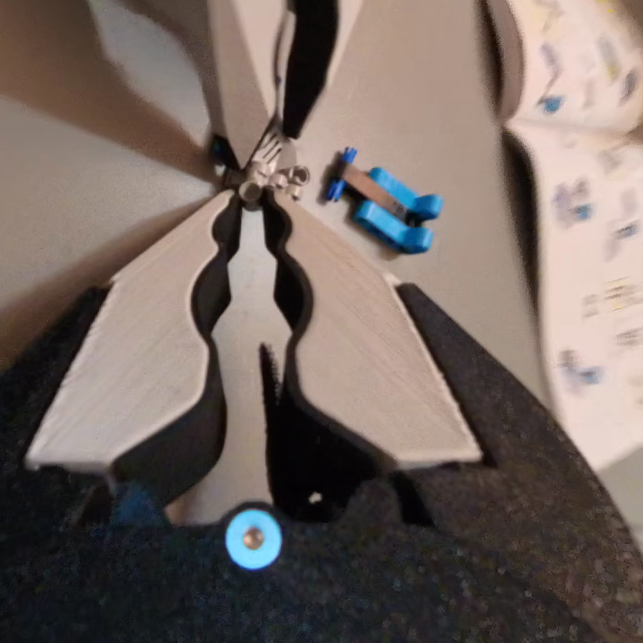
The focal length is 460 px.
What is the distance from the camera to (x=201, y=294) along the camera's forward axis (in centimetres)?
9.3

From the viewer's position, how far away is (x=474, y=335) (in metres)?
0.23

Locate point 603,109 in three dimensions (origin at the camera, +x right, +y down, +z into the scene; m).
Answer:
(0.160, -0.126, 0.278)

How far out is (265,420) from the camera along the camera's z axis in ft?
0.53

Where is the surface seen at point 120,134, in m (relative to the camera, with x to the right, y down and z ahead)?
(-0.063, -0.058, 0.128)

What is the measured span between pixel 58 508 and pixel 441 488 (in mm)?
49

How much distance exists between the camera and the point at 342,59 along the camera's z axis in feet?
0.59

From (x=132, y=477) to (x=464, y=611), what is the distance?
0.04 metres

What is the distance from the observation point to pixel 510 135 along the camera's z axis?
0.24 metres

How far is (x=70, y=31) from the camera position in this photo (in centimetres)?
11.7

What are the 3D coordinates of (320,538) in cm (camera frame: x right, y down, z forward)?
(-0.1, 2.3, 5.7)

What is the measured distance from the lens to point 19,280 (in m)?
0.12

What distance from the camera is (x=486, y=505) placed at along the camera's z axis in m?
0.07

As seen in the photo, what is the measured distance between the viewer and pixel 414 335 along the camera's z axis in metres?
0.09
